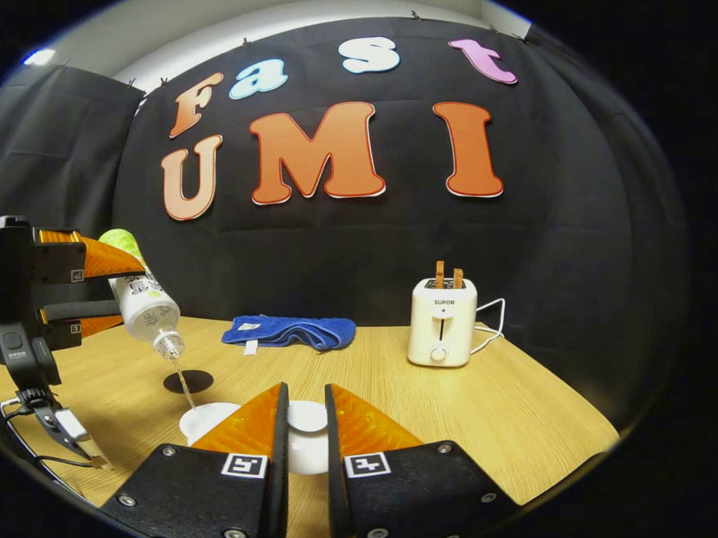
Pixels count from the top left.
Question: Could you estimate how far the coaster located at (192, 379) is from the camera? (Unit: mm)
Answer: Close to 360 mm.

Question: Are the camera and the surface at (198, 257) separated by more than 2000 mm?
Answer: No.

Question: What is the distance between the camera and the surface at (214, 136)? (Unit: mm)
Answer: That's 683 mm.

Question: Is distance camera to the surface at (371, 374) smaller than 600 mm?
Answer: Yes.

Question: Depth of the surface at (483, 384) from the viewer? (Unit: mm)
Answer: Estimated at 344 mm.

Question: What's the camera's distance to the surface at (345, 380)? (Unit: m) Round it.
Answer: Depth: 0.41 m.

